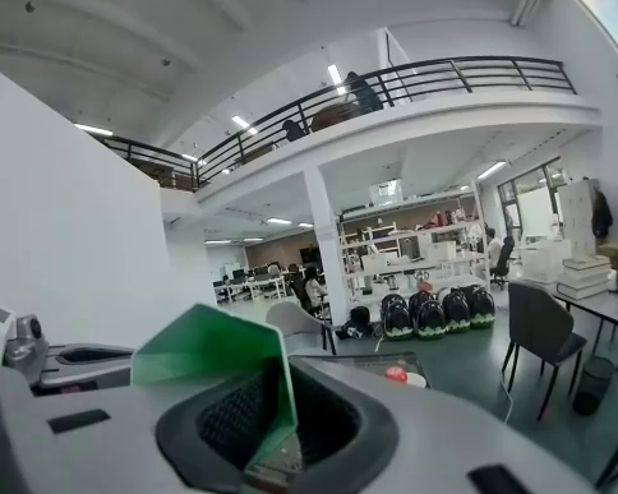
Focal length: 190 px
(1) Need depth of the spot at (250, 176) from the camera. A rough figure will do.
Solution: 10 ft
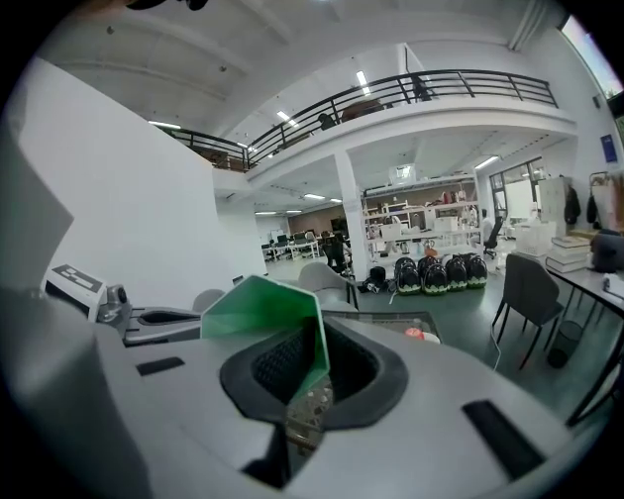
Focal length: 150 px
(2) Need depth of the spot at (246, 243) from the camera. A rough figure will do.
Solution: 15 ft
